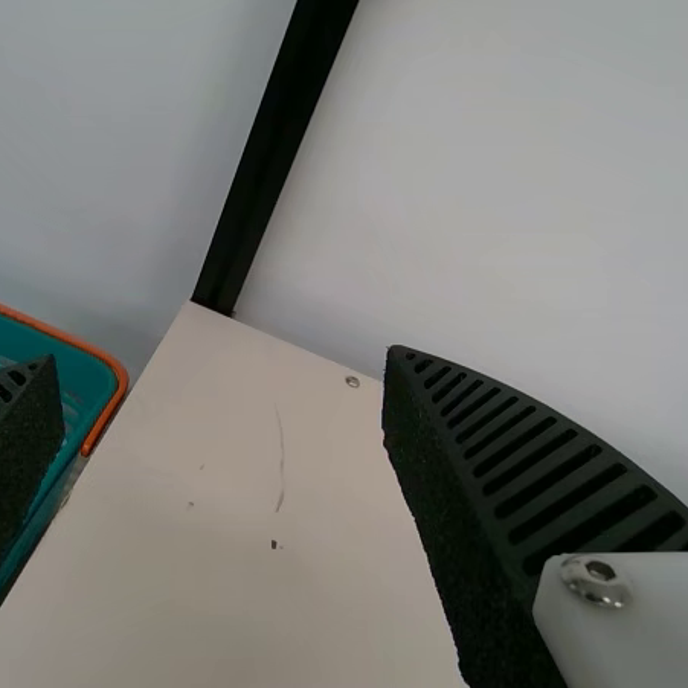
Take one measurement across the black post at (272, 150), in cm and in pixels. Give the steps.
Real span: about 3.8 cm
Edges: (248, 140), (293, 159)
Apparent span = sqrt((293 - 248)^2 + (159 - 140)^2) = 49 px
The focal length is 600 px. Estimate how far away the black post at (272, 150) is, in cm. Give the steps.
Distance from the camera = focal length * real span / apparent span = 600 * 3.8 / 49 = 46.5 cm
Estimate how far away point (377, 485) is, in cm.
45.1
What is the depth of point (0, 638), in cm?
28.2
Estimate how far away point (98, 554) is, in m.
0.330
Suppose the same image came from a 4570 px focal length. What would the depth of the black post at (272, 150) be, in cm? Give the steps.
Distance from the camera = focal length * real span / apparent span = 4570 * 3.8 / 49 = 354.4 cm
